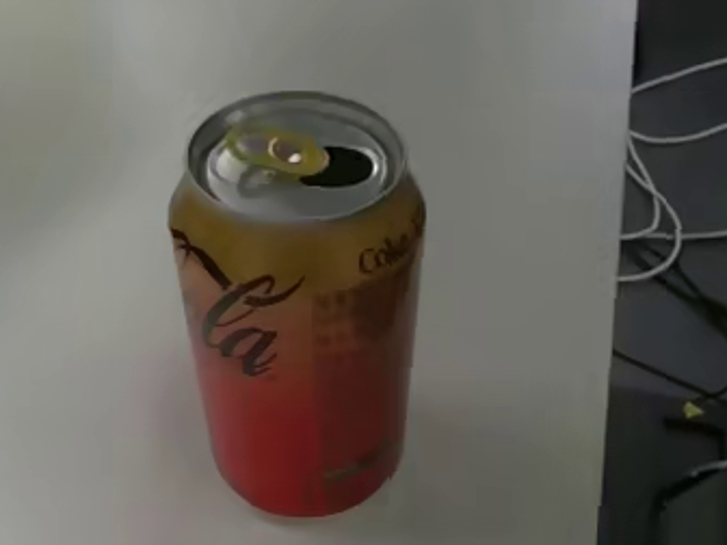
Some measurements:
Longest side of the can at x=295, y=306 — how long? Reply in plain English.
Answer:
It's 13.0 cm long.
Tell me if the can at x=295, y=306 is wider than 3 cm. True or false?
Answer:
True
